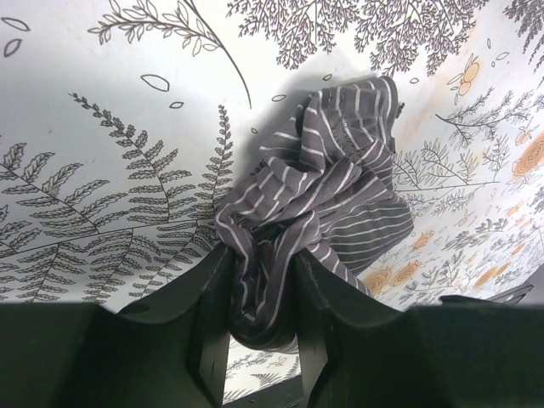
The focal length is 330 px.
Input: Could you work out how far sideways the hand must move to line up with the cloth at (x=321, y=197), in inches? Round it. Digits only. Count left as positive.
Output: -1
